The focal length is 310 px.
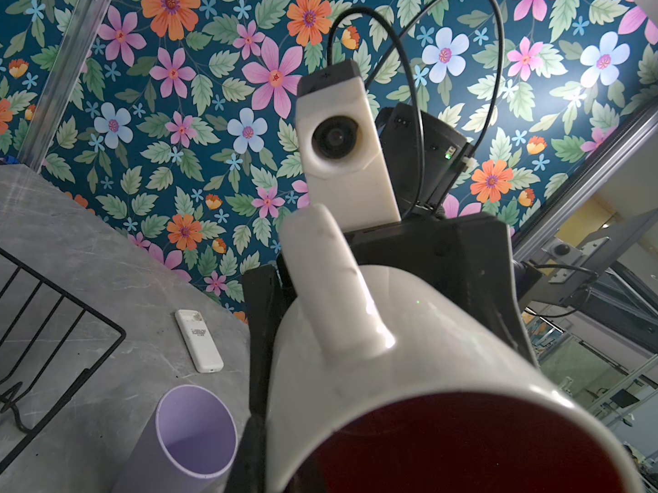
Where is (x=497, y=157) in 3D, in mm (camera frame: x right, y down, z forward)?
(351, -178, 736)

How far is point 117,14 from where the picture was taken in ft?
1.862

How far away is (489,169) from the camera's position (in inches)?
29.17

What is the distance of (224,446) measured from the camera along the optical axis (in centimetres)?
28.6

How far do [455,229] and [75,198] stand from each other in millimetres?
842

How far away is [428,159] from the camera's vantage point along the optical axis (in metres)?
0.236

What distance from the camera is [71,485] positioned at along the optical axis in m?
0.255

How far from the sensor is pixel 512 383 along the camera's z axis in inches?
2.66

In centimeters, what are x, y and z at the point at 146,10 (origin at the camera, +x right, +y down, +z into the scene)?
(-36.7, -44.4, 57.4)

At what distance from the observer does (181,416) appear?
0.974ft

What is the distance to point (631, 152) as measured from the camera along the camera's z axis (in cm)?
73.5

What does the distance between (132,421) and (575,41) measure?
38.42 inches

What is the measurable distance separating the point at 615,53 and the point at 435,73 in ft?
1.085

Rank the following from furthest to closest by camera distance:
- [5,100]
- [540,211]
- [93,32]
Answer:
[540,211], [93,32], [5,100]

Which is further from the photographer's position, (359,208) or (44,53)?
(44,53)

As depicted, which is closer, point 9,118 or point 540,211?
point 9,118

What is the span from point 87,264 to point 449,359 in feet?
2.027

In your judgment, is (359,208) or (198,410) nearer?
(359,208)

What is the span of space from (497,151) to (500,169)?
3.9 centimetres

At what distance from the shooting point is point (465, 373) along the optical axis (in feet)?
0.217

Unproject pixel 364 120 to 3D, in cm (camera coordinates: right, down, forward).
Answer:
(1.4, -5.3, 14.4)

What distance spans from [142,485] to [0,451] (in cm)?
14.6

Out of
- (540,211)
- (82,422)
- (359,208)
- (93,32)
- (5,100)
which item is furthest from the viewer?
(540,211)
